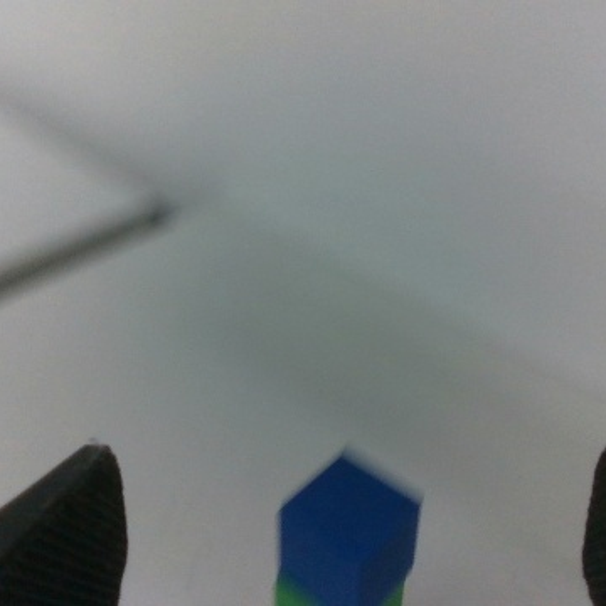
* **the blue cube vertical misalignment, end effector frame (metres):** down 0.143
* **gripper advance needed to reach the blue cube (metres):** 0.183
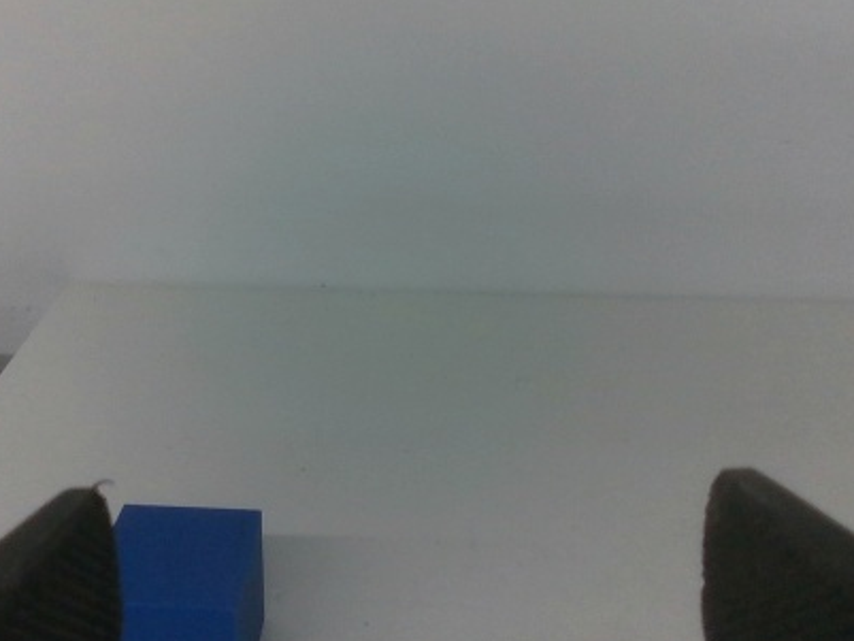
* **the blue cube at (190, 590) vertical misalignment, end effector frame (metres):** down 0.125
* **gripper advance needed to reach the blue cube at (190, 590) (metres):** 0.156
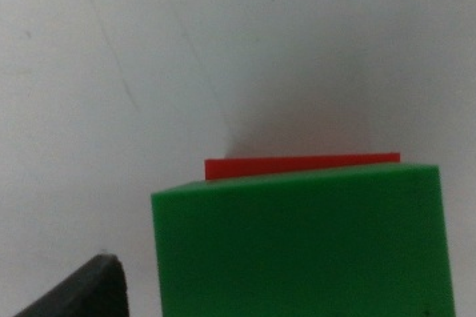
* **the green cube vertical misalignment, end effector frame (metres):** up 0.010
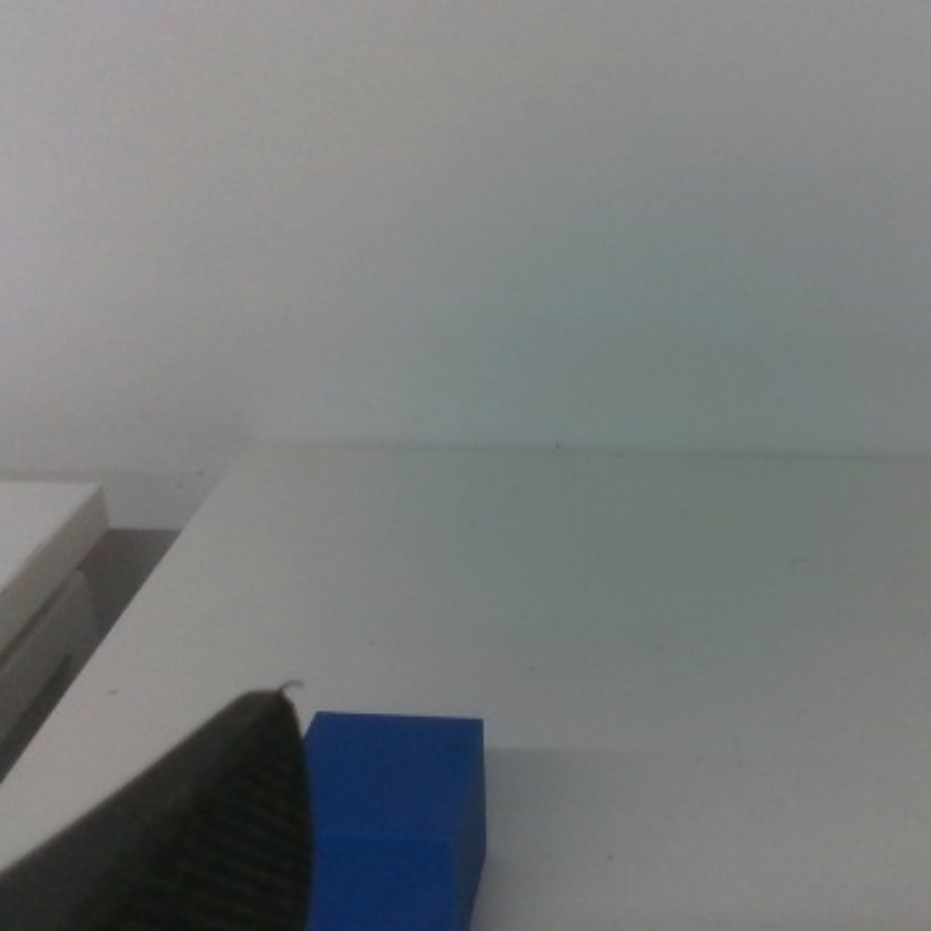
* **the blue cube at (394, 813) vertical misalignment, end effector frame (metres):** down 0.125
